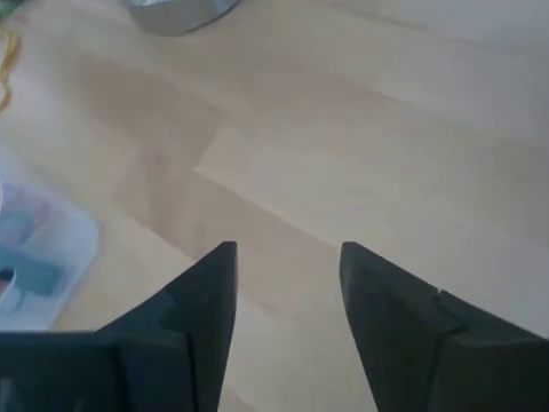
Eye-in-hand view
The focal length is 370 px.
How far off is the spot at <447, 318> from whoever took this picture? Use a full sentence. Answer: The range from the camera to the spot at <447, 318> is 2.6 inches.
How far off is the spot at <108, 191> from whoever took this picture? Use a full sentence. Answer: The range from the camera to the spot at <108, 191> is 10.2 inches.
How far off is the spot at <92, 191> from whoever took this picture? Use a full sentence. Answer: The range from the camera to the spot at <92, 191> is 10.4 inches.
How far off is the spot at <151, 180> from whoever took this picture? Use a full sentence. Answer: The range from the camera to the spot at <151, 180> is 9.9 inches.
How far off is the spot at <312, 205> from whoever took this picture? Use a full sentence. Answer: The range from the camera to the spot at <312, 205> is 8.5 inches.
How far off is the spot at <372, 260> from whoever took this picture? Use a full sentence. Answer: The range from the camera to the spot at <372, 260> is 3.8 inches.
